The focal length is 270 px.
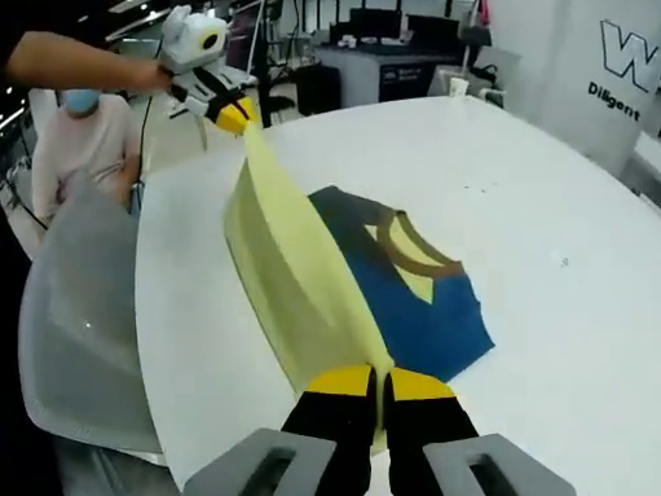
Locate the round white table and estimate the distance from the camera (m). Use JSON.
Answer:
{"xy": [594, 306], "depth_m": 0.251}

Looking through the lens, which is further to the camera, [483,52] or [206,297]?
[483,52]

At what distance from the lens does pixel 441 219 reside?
39.4 cm

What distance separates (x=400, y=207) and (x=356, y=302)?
29.9cm

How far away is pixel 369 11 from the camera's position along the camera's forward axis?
1.959 meters

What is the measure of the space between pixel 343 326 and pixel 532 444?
0.246 metres

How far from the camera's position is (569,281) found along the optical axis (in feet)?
0.943

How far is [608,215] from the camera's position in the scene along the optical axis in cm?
37.5

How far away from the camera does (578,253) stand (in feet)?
1.048

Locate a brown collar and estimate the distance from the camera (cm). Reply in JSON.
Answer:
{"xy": [410, 251], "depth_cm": 35.0}

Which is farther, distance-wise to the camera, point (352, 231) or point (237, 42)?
point (237, 42)

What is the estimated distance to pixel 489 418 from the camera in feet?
0.651

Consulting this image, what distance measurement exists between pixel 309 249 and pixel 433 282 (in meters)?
0.194

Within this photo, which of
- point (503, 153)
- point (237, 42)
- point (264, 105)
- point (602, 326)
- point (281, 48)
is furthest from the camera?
point (281, 48)

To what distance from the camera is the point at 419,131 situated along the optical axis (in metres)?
0.620

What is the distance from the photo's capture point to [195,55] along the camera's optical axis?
0.237 metres

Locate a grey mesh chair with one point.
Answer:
(83, 306)

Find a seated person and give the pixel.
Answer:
(83, 137)

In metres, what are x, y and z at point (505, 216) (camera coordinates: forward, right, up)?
(0.389, 0.289, 0.052)

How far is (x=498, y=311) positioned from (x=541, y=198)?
312mm

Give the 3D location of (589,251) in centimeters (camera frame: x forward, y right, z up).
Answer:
(31.8, 44.3, -1.0)
